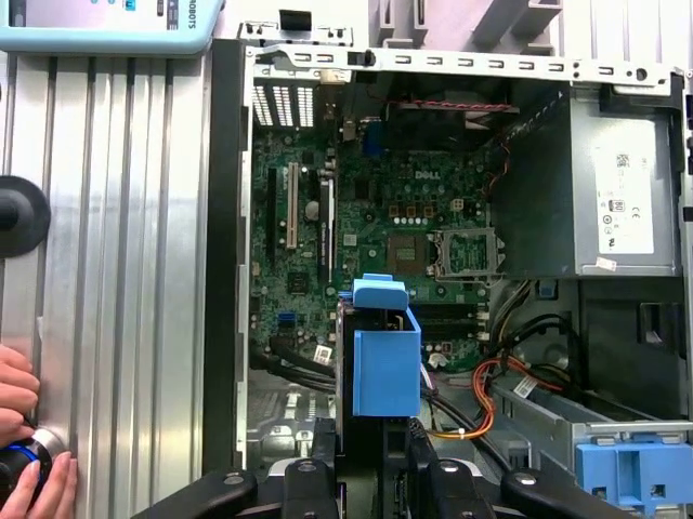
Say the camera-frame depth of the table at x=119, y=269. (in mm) ~439 millimeters.
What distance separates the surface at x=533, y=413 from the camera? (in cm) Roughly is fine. ~35 centimeters.
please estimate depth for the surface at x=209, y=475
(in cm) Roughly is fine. ~11 centimeters.
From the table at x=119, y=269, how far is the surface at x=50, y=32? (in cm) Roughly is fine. ~24 centimeters.
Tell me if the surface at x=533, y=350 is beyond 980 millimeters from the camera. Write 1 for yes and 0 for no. 0
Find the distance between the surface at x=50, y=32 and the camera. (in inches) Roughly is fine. ~17 inches.
